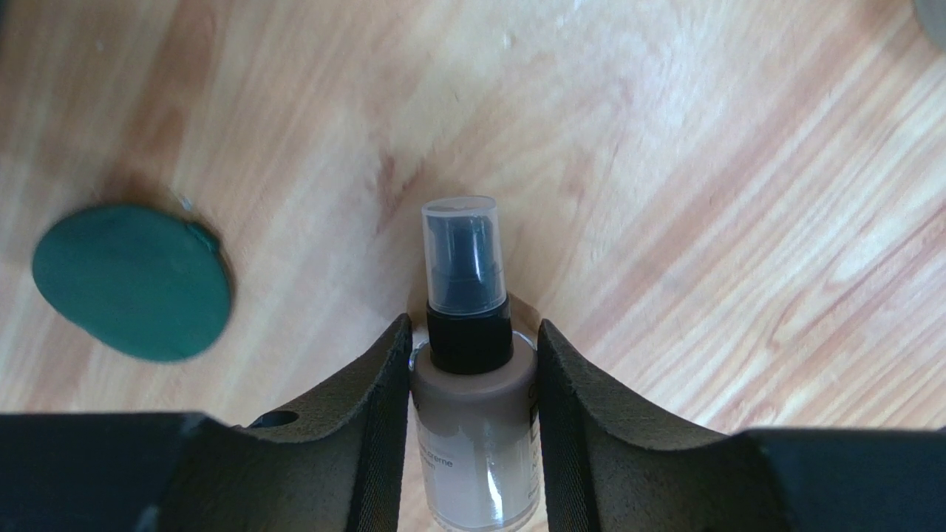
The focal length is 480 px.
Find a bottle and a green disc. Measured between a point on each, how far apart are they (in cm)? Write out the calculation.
Bottle: at (474, 363), depth ≈ 12.6 cm
Green disc: at (129, 272), depth ≈ 14.2 cm
Difference in the image plane ≈ 10.6 cm
Depth difference = 14.2 − 12.6 = 1.6 cm
Distance = √(difference in the image plane² + depth difference²) = √(10.6² + 1.6²) = 10.7 cm
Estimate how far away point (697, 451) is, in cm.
4.2
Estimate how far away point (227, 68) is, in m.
0.127
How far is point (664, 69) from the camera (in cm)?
12.7
